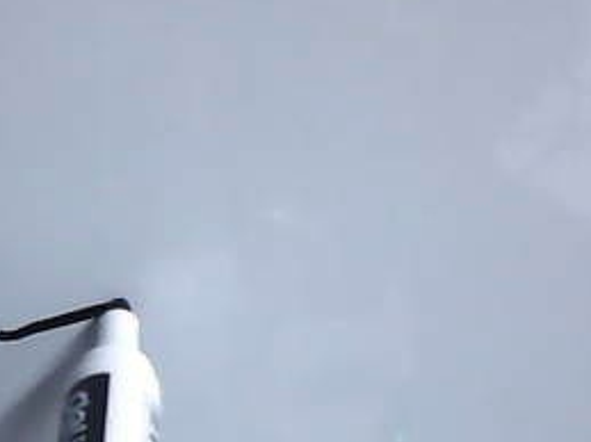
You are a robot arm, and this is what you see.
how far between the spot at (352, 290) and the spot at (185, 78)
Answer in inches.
1.8 inches
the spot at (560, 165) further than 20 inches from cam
no
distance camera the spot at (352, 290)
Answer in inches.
7.2 inches
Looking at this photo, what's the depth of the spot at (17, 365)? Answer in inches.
7.1 inches
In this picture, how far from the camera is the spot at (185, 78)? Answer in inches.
6.8 inches
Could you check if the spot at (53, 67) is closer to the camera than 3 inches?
no
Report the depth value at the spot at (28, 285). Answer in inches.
7.0 inches
